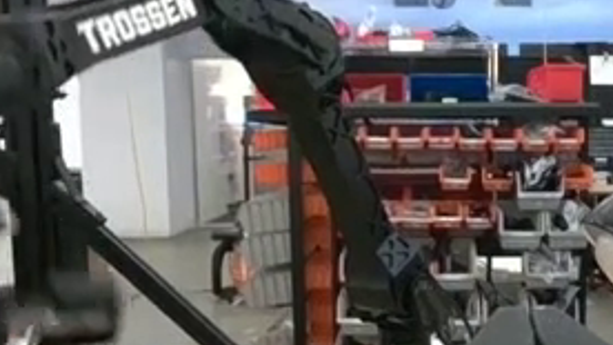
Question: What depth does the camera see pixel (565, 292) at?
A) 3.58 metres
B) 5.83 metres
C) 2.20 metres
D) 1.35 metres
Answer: C)

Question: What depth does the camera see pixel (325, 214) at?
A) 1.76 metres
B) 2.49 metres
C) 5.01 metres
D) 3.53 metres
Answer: B)

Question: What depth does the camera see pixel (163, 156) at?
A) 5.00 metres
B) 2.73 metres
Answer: A)

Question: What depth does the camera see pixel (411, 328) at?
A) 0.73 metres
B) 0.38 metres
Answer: A)

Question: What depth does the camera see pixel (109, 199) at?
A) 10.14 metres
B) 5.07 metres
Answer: B)

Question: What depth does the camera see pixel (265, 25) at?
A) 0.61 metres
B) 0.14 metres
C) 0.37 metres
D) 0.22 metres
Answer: A)

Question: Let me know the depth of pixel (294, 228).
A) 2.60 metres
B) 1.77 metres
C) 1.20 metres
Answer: A)

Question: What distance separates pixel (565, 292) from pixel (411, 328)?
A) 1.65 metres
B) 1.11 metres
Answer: A)

